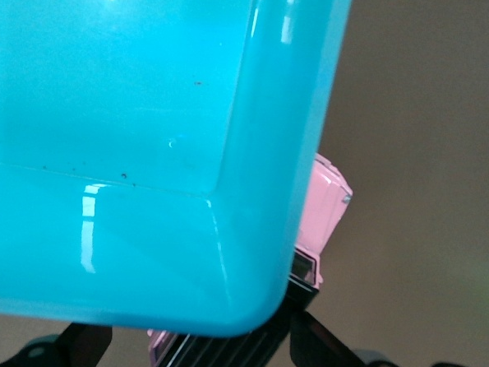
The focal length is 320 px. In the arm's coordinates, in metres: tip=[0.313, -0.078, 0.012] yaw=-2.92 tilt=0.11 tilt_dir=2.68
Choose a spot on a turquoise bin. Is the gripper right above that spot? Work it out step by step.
Turquoise bin: at (142, 127)
Going straight down, the gripper lands at: (207, 306)
Gap right in the picture ≈ -0.029 m
Gap up in the picture ≈ 0.091 m
Picture right, in the arm's axes = (cos(yaw), sin(yaw)) = (cos(-2.92), sin(-2.92)) = (-0.976, -0.220)
Picture up, in the arm's axes = (-sin(yaw), cos(yaw)) = (0.220, -0.976)
Move = gap right × picture right + gap up × picture up = -0.029 × (-0.976, -0.220) + 0.091 × (0.220, -0.976) = (0.048, -0.082) m
Goal = tip + move = (0.313, -0.078) + (0.048, -0.082) = (0.361, -0.160) m
Length of the move = √(0.048² + (-0.082)²) = 0.095 m
Lined up (within 0.02 m)? 0.095 ≥ 0.02, so no
